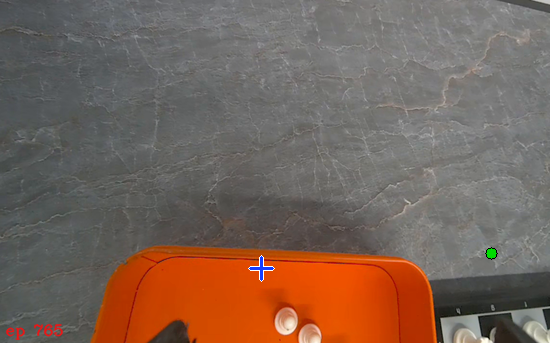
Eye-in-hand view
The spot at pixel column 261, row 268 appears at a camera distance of 244 mm.
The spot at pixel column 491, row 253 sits 261 mm from the camera.
